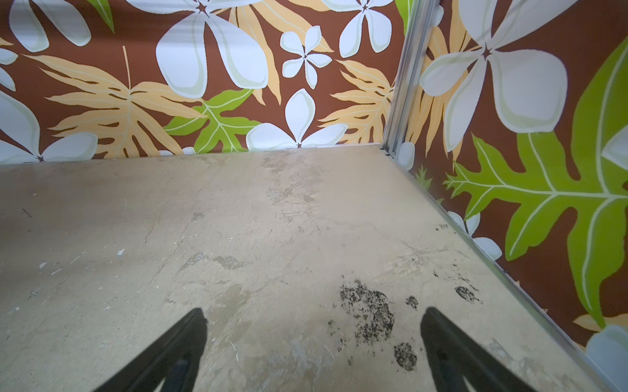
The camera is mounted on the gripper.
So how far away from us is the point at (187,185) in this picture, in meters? 0.353 meters.
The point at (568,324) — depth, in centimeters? 24.1 centimeters.
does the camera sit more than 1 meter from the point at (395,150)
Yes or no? No.
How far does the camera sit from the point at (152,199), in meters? 0.325 meters.
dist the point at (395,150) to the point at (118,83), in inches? 22.3 inches.
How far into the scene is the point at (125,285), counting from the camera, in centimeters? 21.9 centimeters.
